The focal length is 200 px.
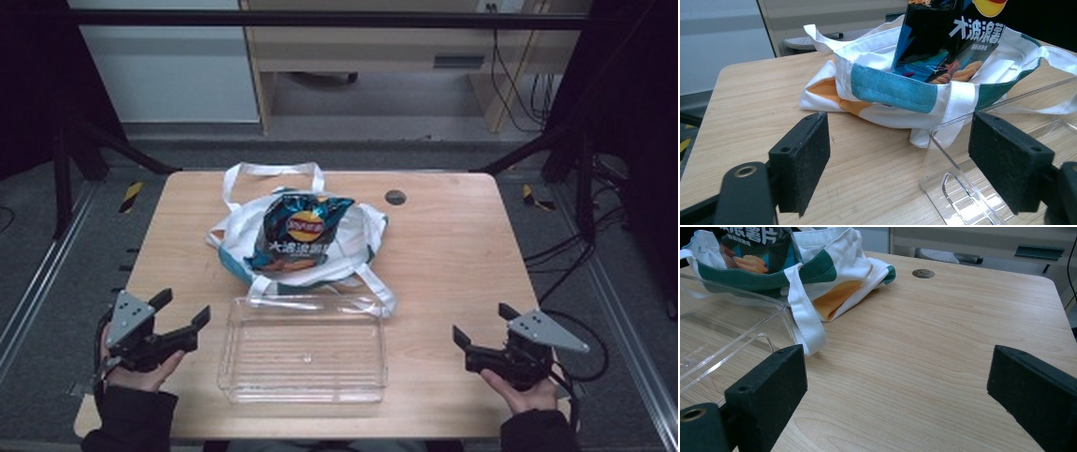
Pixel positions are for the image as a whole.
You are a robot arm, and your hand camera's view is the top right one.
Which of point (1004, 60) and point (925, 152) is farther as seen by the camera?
point (1004, 60)

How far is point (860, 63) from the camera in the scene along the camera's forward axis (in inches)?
13.57

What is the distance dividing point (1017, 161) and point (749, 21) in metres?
1.442

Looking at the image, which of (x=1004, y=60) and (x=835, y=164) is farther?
(x=1004, y=60)

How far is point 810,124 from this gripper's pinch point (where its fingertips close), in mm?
48

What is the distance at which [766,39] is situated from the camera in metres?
1.238

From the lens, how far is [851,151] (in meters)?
0.257

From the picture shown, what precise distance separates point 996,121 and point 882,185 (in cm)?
16.1

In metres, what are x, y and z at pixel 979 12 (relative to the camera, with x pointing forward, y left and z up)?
(0.215, -0.107, 0.107)

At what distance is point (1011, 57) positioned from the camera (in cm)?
31.5

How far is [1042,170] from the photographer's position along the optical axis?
66 millimetres

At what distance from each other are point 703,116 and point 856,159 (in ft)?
4.643

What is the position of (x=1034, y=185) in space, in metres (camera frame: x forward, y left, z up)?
(0.067, -0.052, -0.024)

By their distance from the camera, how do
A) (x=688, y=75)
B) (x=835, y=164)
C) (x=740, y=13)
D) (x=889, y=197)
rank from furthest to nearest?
(x=688, y=75) > (x=740, y=13) > (x=835, y=164) > (x=889, y=197)

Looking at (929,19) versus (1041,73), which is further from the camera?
(1041,73)

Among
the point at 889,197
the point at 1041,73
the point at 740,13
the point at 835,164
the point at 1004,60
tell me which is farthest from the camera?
the point at 740,13

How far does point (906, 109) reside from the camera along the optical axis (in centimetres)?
21.6

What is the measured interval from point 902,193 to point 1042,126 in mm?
243

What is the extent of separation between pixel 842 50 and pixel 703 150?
0.749 ft

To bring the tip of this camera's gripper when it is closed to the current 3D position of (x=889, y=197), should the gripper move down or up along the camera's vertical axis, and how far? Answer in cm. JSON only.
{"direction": "down", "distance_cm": 8.1}

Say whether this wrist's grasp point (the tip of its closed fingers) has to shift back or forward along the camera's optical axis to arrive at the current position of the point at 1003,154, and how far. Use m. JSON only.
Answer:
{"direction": "back", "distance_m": 0.036}

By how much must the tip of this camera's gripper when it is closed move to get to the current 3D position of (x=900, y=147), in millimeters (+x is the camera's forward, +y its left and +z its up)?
(150, -18, -38)

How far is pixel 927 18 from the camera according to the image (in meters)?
0.217

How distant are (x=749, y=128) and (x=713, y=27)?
1201mm

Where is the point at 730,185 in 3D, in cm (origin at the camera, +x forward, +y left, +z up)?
(5.6, 4.1, -2.0)

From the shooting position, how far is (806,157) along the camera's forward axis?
7.4 centimetres

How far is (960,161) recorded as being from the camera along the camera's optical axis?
0.250 metres
